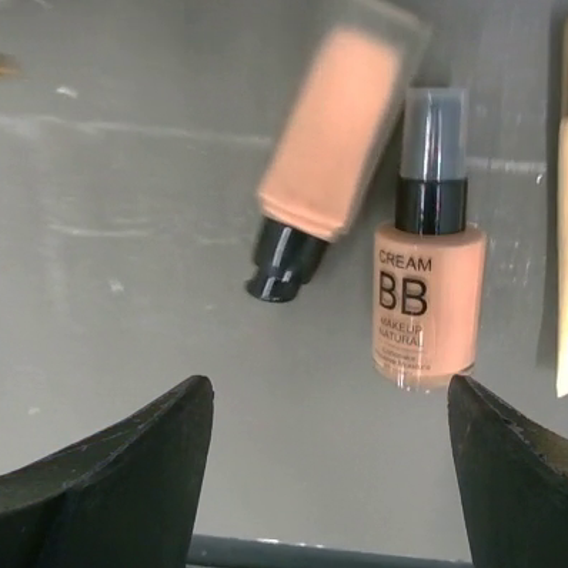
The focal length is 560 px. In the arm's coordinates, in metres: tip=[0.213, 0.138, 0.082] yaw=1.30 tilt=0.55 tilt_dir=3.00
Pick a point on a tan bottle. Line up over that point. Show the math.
Tan bottle: pixel (431, 256)
Spot straight below the gripper: (346, 304)
Gap right in the picture ≈ 0.027 m
Gap up in the picture ≈ 0.028 m
Picture right, in the arm's axes = (cos(yaw), sin(yaw)) = (cos(1.30), sin(1.30)) = (0.267, 0.964)
Picture up, in the arm's axes = (-sin(yaw), cos(yaw)) = (-0.964, 0.267)
Move = gap right × picture right + gap up × picture up = 0.027 × (0.267, 0.964) + 0.028 × (-0.964, 0.267) = (-0.020, 0.034) m
Target = tip + move = (0.213, 0.138) + (-0.020, 0.034) = (0.193, 0.172) m
Distance to move = √((-0.020)² + 0.034²) = 0.039 m
Lined up before moving (within 0.02 m)? 0.039 ≥ 0.02, so no
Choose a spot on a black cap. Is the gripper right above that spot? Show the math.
Black cap: pixel (288, 254)
Spot straight below the gripper: (346, 304)
Gap right in the picture ≈ -0.018 m
Gap up in the picture ≈ 0.024 m
Picture right, in the arm's axes = (cos(yaw), sin(yaw)) = (cos(1.30), sin(1.30)) = (0.267, 0.964)
Picture up, in the arm's axes = (-sin(yaw), cos(yaw)) = (-0.964, 0.267)
Move = gap right × picture right + gap up × picture up = -0.018 × (0.267, 0.964) + 0.024 × (-0.964, 0.267) = (-0.028, -0.011) m
Target = tip + move = (0.213, 0.138) + (-0.028, -0.011) = (0.185, 0.127) m
Distance to move = √((-0.028)² + (-0.011)²) = 0.030 m
Lined up (within 0.02 m)? 0.030 ≥ 0.02, so no
